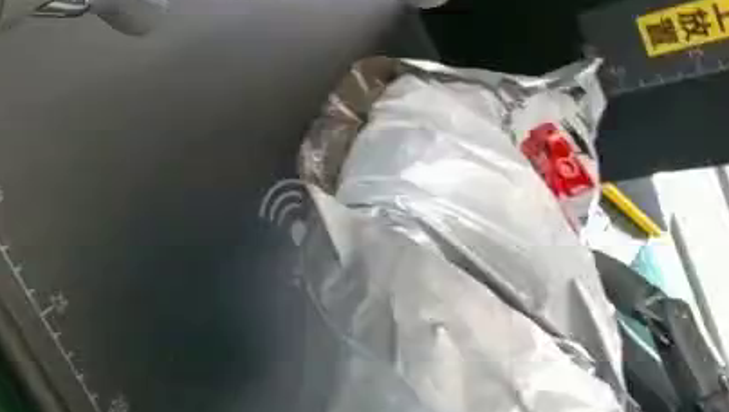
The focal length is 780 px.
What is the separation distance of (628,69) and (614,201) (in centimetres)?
25.8

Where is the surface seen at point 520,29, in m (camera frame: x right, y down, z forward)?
(0.079, -0.091, 0.410)

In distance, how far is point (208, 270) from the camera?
1.027ft

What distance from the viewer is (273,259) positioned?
34.0 cm

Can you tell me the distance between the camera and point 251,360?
321 mm

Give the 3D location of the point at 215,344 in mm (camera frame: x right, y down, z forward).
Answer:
(-61, 56, 308)

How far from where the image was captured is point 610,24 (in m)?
0.384

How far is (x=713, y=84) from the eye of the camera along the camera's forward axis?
0.371 metres

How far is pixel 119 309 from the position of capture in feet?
0.916

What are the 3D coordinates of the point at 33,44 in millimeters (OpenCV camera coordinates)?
(-122, -60, 271)

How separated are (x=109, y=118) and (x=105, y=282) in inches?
2.51

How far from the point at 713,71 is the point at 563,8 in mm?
74

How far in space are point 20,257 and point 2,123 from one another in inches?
1.87

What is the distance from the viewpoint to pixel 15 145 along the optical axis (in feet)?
0.851

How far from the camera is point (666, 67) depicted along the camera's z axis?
0.378 meters

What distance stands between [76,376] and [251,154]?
12.5 centimetres

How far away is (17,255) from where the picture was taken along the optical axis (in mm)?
253
